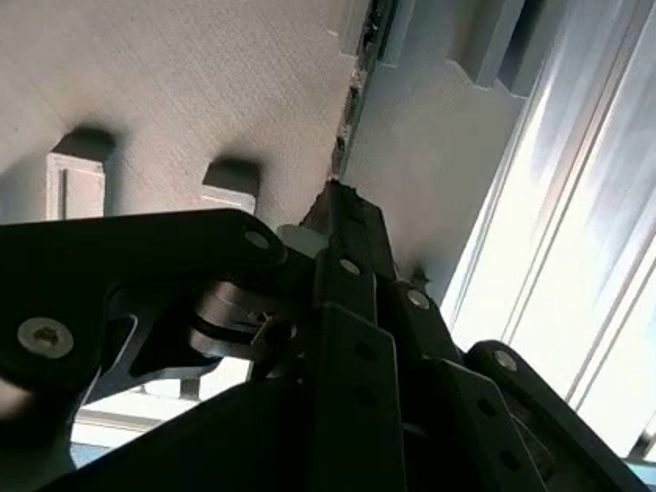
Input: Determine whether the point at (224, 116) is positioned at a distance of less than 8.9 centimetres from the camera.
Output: No
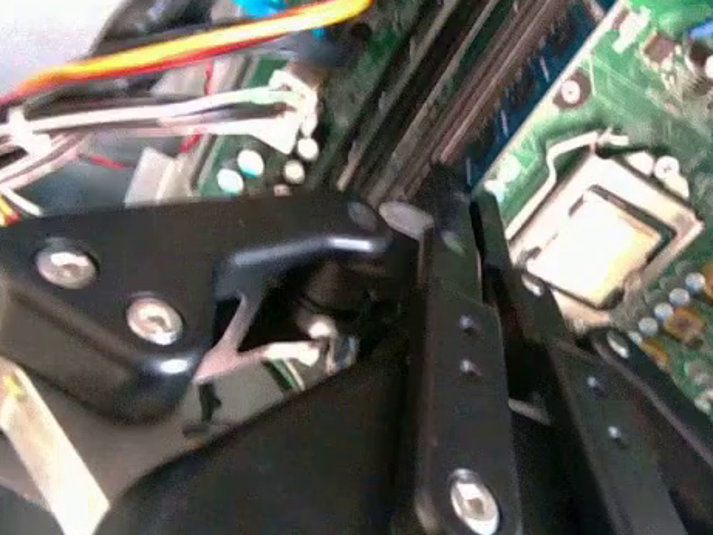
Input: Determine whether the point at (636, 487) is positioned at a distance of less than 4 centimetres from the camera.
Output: No
